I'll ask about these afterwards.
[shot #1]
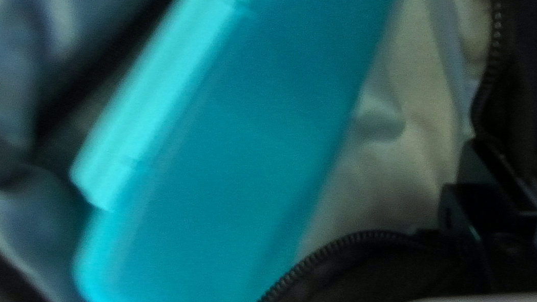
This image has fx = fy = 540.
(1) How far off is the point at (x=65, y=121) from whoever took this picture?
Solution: 228 millimetres
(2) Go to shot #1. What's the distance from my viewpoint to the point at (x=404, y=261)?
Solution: 117 millimetres
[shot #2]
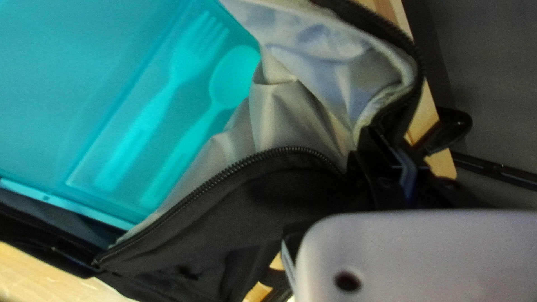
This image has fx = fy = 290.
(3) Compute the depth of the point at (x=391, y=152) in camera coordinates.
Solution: 140 millimetres
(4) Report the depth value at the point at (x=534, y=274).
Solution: 64 millimetres
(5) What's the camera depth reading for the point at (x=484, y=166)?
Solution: 701 millimetres
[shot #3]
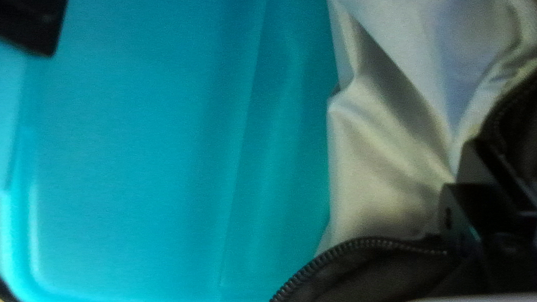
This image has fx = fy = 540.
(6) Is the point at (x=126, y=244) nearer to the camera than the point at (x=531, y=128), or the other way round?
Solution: the point at (x=531, y=128)
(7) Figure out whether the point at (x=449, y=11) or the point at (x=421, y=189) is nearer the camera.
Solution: the point at (x=449, y=11)
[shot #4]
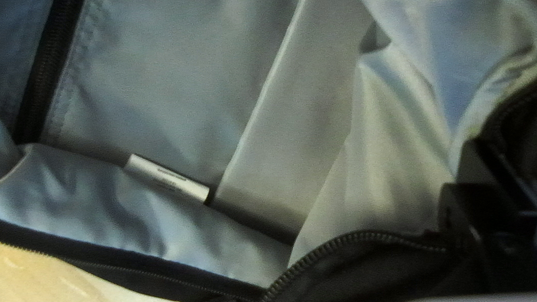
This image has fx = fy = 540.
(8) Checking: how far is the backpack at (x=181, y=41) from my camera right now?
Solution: 291 millimetres
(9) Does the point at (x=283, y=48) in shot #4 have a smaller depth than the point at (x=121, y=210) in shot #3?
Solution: no
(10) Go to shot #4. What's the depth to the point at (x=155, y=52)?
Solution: 288 millimetres
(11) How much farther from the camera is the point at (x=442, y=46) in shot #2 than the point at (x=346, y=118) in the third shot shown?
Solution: 406 millimetres
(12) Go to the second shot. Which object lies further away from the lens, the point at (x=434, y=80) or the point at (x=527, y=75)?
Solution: the point at (x=434, y=80)
